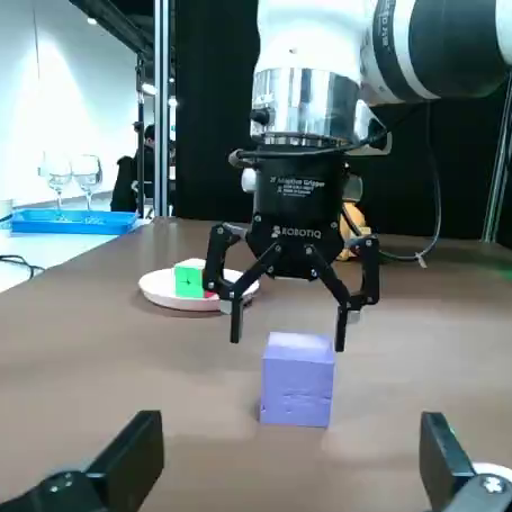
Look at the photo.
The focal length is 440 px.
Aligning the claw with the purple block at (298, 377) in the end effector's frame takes 10 millimeters to the left and 57 millimeters down.
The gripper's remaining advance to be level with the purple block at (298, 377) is 194 millimeters.
